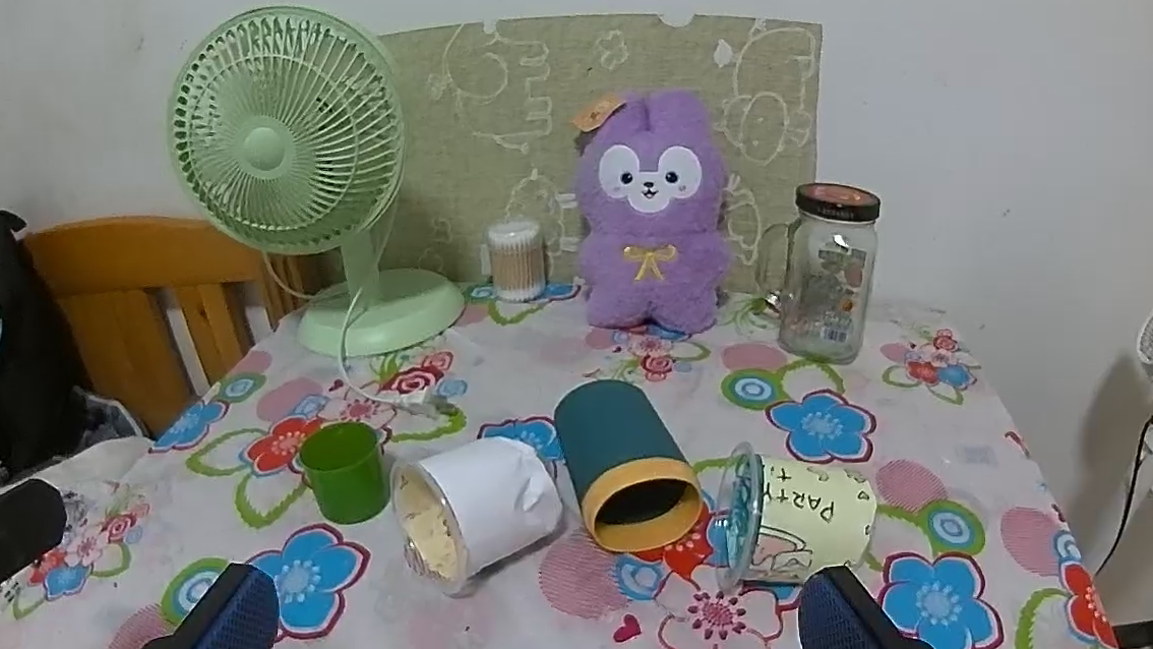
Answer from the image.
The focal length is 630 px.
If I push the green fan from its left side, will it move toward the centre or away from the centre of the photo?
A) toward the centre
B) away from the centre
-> A
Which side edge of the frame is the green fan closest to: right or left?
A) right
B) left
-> B
